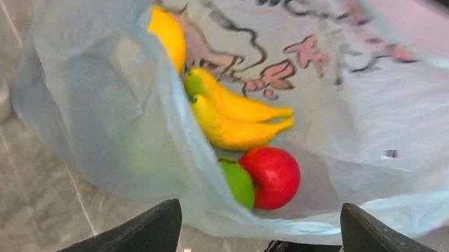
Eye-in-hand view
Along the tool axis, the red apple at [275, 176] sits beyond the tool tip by 15.3 cm.
